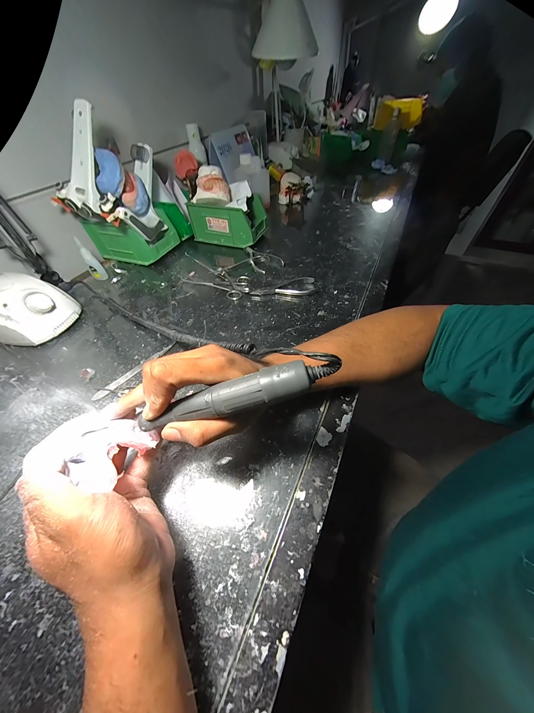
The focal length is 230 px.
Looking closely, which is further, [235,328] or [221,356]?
[235,328]

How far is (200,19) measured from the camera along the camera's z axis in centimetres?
84.6

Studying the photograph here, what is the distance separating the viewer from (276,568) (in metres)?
0.200

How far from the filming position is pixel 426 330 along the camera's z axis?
0.278 meters

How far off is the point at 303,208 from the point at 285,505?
83.8 centimetres

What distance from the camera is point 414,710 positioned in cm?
20.6

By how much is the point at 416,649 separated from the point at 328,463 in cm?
18.3

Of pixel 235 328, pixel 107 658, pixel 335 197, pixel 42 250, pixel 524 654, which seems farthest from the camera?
pixel 335 197

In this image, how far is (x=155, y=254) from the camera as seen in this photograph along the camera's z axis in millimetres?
518

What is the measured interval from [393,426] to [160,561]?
1.129 metres

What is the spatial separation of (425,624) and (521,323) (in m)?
0.297

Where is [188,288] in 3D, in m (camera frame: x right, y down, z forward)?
(-0.158, -0.138, 0.470)

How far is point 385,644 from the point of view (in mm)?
269

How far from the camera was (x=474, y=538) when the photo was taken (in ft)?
0.680

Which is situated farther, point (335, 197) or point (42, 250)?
point (335, 197)

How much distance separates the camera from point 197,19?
85.5 centimetres

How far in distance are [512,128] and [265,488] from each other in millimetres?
1819

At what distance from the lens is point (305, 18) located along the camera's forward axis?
544mm

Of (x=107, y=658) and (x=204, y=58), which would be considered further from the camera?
(x=204, y=58)

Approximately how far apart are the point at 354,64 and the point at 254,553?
8.845ft

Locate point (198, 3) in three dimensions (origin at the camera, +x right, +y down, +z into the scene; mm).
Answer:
(-242, -1245, 823)

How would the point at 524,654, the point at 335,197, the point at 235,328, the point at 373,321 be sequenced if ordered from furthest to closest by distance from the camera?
the point at 335,197, the point at 235,328, the point at 373,321, the point at 524,654

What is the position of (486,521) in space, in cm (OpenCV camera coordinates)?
(19.0, 14.3, 20.3)
